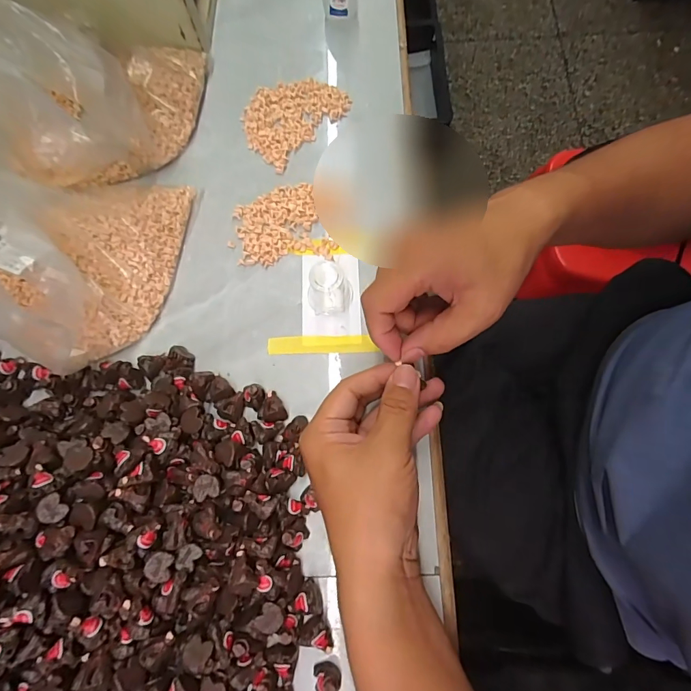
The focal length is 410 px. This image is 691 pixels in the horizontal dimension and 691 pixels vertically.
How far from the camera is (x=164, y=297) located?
357 millimetres

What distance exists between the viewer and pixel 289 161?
398 mm

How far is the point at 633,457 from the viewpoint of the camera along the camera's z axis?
0.296 meters

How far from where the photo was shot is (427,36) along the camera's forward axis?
1.226 metres

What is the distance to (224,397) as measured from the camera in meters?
0.326

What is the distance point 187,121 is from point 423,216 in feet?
0.956

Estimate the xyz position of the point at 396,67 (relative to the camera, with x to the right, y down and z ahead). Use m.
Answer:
(0.054, -0.293, 0.432)

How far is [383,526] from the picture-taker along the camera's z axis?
23.1 centimetres

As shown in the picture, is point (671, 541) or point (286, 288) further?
point (286, 288)

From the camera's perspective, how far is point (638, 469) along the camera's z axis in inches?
11.41

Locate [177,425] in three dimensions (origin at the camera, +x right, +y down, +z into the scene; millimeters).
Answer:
(-128, 61, 314)

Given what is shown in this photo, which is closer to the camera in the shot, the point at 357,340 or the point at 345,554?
the point at 345,554

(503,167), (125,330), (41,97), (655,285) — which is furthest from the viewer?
(503,167)

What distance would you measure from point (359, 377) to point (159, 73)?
1.179 feet

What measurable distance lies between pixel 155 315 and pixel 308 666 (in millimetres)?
289

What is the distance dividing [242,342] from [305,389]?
0.068 meters

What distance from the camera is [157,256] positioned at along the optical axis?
0.360 metres

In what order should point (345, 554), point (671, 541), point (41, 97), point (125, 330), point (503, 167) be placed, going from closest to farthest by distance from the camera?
point (345, 554) < point (671, 541) < point (41, 97) < point (125, 330) < point (503, 167)

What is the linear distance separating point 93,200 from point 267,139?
168 millimetres

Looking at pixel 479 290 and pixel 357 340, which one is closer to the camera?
pixel 479 290

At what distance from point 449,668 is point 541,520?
208 millimetres

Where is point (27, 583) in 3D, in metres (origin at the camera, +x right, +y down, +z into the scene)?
(-0.198, 0.148, 0.259)

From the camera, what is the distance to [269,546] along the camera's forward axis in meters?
0.281
